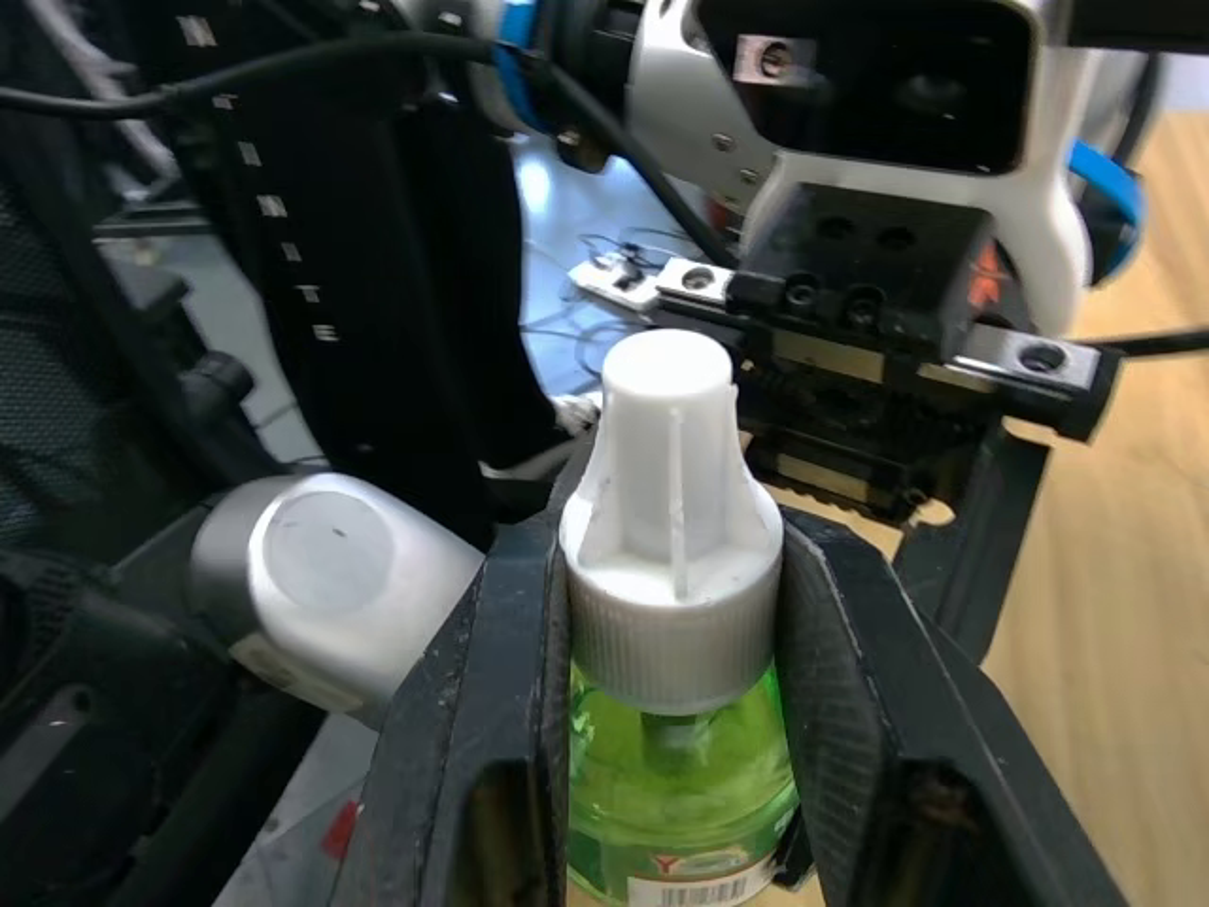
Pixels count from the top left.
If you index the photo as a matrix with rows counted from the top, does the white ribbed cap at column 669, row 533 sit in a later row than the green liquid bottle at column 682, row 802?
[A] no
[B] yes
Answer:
A
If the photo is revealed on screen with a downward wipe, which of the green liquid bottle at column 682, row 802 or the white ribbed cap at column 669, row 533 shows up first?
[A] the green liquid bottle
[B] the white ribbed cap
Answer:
B
